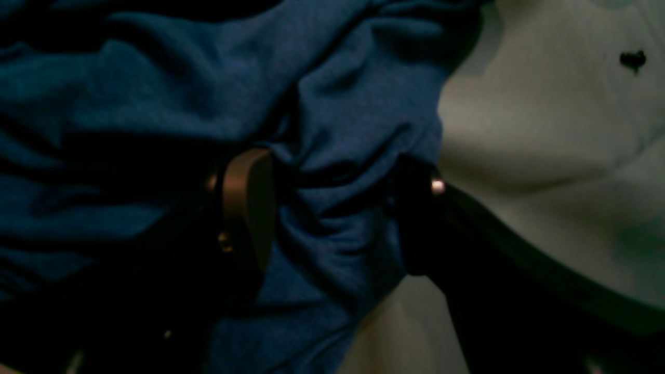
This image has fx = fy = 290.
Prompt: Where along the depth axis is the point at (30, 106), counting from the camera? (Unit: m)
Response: 0.100 m

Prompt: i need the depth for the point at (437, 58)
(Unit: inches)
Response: 5.2 in

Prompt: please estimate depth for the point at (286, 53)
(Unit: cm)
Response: 10.6 cm

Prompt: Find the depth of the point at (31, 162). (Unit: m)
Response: 0.103 m

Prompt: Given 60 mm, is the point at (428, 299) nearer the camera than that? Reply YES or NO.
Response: NO

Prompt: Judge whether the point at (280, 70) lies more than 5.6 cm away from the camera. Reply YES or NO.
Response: YES

